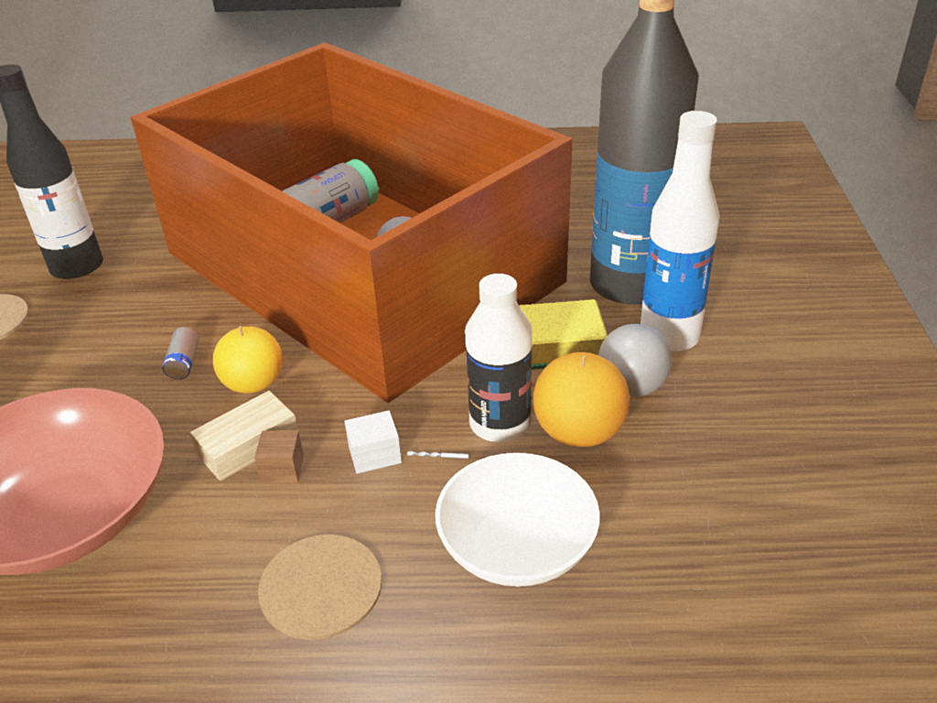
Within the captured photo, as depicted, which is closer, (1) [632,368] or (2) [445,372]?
(1) [632,368]

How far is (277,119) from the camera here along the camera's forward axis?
1.094 m

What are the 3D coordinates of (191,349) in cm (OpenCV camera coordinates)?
(-27.1, -0.2, 91.1)

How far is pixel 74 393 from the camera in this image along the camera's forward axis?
0.816m

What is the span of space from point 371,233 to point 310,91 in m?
0.189

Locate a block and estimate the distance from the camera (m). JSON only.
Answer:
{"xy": [279, 457], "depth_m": 0.775}

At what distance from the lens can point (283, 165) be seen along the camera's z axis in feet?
3.704

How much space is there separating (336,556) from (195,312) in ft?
1.240

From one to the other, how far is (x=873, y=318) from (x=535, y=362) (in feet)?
1.155

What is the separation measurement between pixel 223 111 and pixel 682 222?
531 millimetres

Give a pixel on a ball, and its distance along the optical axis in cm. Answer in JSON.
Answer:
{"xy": [639, 357], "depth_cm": 81.9}

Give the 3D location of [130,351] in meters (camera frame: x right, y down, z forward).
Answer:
(-0.342, 0.000, 0.940)

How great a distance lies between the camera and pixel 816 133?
9.614ft

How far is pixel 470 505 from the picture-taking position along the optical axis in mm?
752

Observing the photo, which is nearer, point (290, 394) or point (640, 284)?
point (290, 394)

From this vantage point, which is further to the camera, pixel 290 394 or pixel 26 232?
pixel 26 232

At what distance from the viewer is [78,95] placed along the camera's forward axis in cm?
334.1

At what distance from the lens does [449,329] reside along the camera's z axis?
2.914 feet

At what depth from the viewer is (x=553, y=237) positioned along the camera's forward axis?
0.950 m
